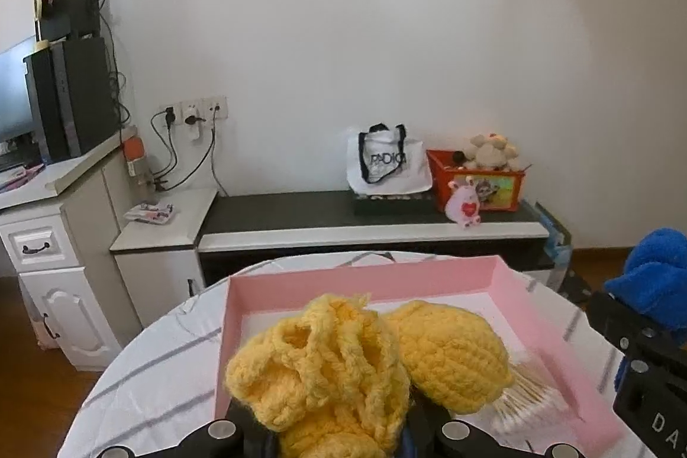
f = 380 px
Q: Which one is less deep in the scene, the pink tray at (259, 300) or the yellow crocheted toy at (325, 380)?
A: The yellow crocheted toy.
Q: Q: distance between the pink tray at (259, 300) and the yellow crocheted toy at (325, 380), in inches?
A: 14 in.
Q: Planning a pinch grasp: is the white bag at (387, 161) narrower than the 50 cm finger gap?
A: Yep.
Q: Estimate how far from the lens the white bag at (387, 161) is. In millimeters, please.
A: 1256 mm.
